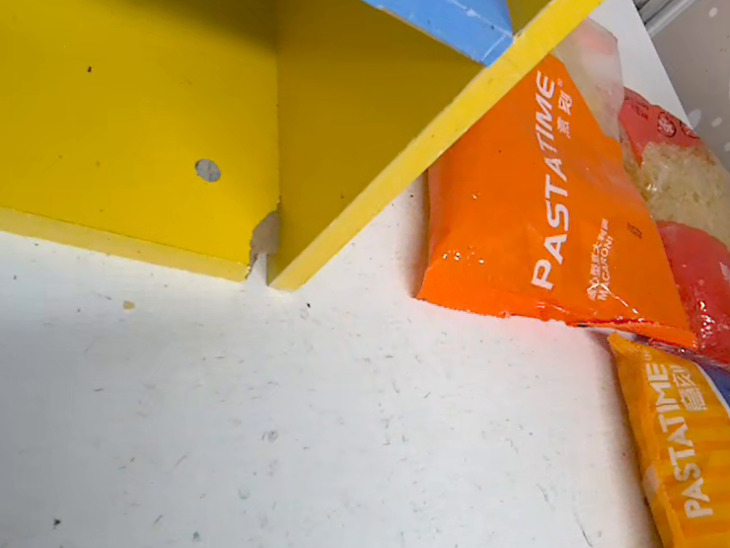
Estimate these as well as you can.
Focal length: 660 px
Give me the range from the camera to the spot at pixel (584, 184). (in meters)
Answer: Around 0.370 meters
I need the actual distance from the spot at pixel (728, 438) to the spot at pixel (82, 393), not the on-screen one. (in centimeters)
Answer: Around 31.0 centimeters
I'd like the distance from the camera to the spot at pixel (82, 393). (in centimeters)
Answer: Around 21.9 centimeters
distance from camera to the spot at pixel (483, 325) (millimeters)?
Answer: Around 338 millimeters
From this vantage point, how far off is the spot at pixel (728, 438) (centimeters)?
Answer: Around 33.8 centimeters
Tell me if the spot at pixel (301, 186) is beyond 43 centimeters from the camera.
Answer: No
